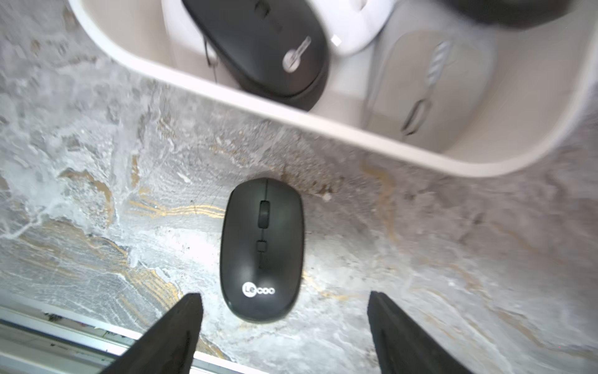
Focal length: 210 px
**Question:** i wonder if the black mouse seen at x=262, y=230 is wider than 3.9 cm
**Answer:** yes

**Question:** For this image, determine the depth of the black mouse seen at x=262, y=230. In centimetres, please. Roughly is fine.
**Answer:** 14 cm

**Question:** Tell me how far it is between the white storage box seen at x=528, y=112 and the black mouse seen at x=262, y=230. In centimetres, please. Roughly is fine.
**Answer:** 16 cm

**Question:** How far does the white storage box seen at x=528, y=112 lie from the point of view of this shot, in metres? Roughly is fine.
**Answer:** 0.11 m

